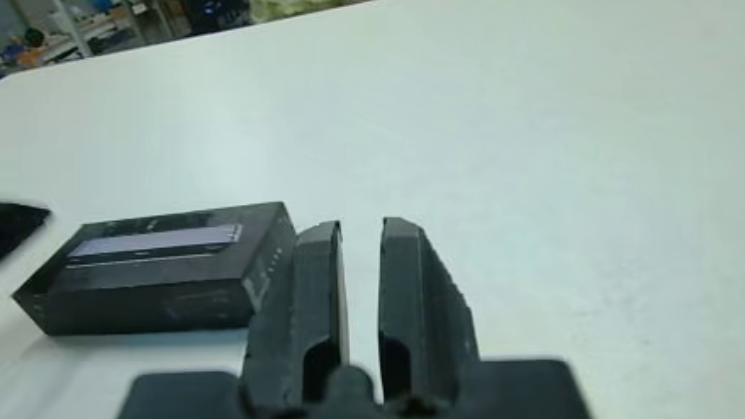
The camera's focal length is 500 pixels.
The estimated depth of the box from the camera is 0.202 metres.
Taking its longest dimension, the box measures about 0.114 metres.
